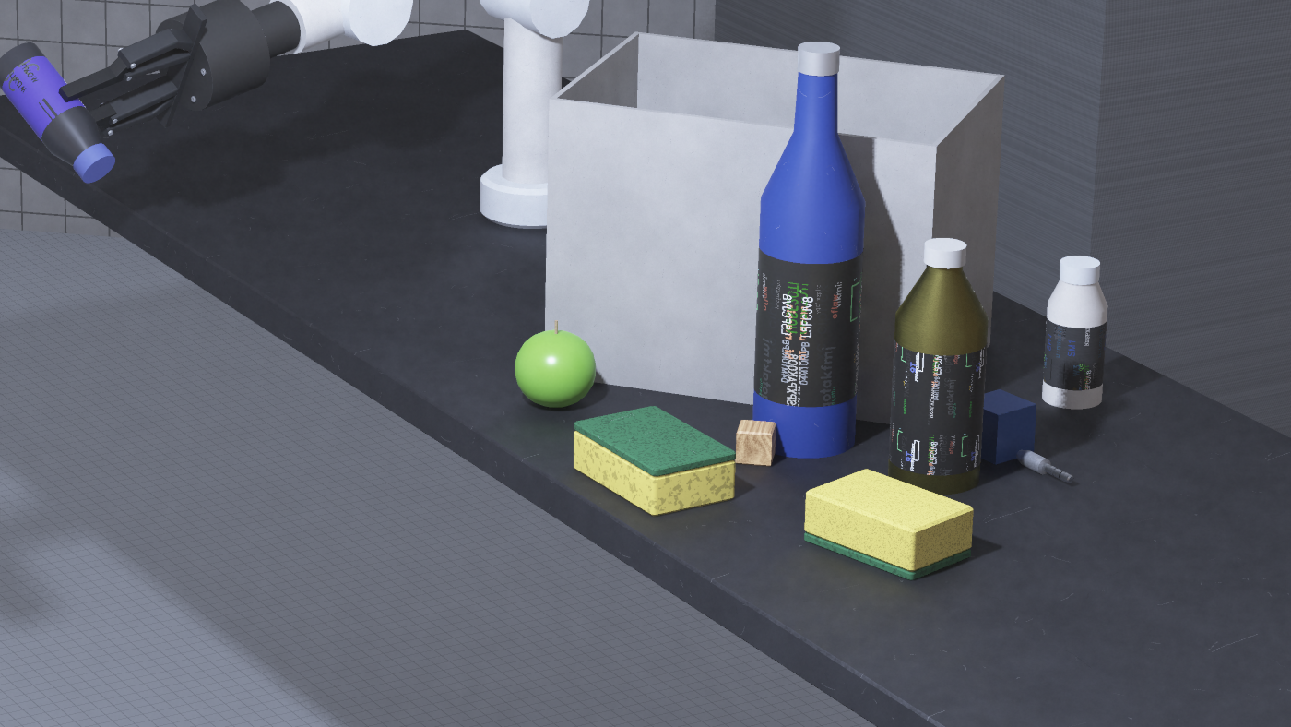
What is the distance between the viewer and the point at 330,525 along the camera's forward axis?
4954 mm

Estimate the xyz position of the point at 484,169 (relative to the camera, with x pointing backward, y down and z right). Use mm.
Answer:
(-3909, -169, -140)

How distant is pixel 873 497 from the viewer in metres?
3.104

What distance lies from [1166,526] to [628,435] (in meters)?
0.388

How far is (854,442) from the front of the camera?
330.4 cm

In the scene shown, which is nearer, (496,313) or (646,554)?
(646,554)

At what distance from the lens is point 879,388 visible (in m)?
3.339

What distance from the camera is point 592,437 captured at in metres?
3.211

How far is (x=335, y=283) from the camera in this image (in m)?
3.613

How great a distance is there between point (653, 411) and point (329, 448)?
1956 millimetres

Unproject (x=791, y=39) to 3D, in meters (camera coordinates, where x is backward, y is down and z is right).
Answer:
(-5.217, -0.378, 0.170)

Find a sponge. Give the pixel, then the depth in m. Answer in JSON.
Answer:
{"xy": [888, 524], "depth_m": 3.064}

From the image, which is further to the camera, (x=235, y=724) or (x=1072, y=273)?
(x=235, y=724)

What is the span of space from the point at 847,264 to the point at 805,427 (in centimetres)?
12.6

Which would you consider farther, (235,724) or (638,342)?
(235,724)

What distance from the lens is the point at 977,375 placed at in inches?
125.82

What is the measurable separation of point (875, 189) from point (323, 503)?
5.997 ft

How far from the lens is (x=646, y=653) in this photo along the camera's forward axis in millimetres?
4647
